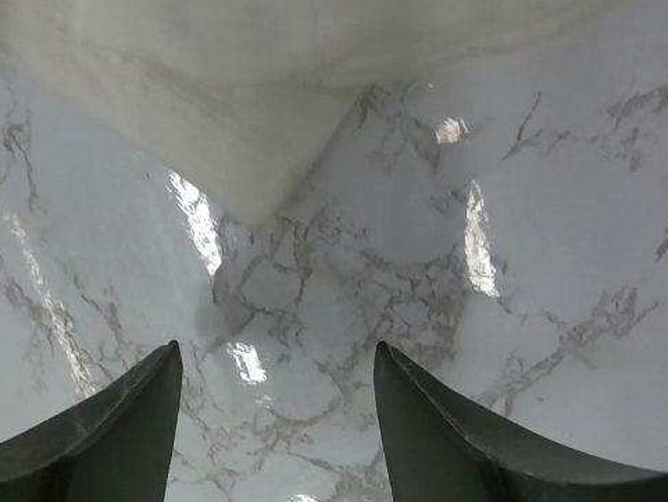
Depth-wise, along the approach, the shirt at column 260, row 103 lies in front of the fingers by 45 millimetres.
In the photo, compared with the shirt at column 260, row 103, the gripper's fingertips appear lower.
